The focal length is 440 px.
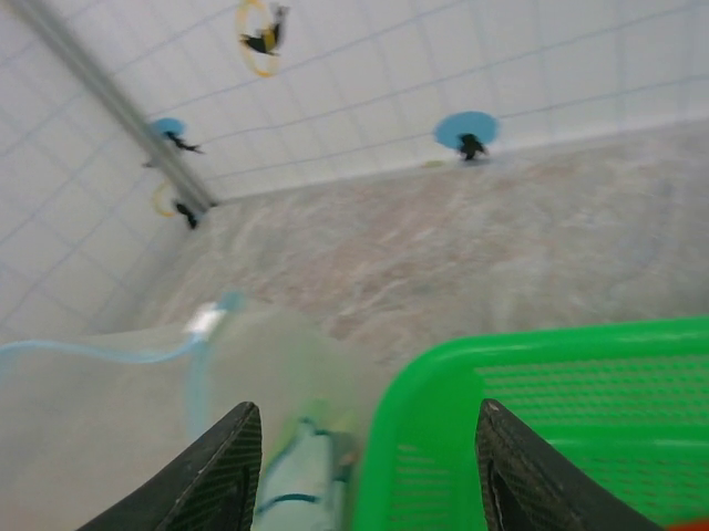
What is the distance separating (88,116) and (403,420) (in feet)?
2.483

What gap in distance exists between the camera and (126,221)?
79.1cm

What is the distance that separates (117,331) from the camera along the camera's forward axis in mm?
767

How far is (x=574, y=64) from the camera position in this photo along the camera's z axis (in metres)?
0.491

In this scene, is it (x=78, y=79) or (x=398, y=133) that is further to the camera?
(x=78, y=79)

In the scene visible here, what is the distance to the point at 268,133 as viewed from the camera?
73.1 centimetres

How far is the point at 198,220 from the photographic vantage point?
91.8 cm

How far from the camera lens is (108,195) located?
30.02 inches

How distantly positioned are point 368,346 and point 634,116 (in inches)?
16.46

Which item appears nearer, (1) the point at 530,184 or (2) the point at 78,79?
(1) the point at 530,184

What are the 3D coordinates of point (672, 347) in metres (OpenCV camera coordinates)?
(0.179, 0.047, 0.244)

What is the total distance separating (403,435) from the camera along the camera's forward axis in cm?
29.1

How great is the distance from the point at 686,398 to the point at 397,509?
0.623ft

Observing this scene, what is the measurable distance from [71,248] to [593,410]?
76.9cm

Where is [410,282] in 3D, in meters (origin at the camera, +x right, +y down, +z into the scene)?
(0.059, 0.019, 0.499)

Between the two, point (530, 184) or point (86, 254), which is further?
point (86, 254)

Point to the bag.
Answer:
(111, 443)

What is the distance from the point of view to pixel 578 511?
0.056 metres
